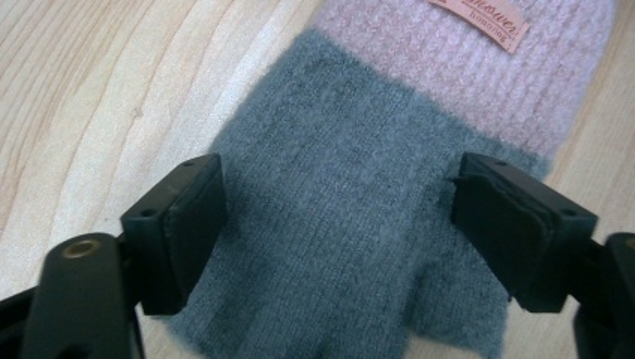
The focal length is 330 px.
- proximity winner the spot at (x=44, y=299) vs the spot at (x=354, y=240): spot at (x=44, y=299)
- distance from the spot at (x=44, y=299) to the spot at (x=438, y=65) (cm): 11.9
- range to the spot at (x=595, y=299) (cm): 6.1
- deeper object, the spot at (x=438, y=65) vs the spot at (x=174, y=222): spot at (x=438, y=65)
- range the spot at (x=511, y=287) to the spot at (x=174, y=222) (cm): 7.6
